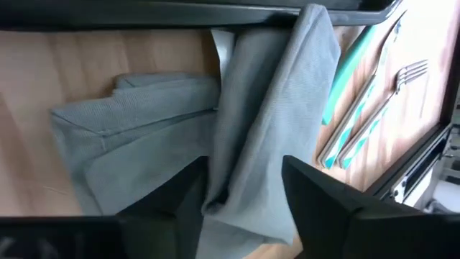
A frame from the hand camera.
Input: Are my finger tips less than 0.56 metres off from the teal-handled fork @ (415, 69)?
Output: yep
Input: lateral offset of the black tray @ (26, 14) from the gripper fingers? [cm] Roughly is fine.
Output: 7 to the left
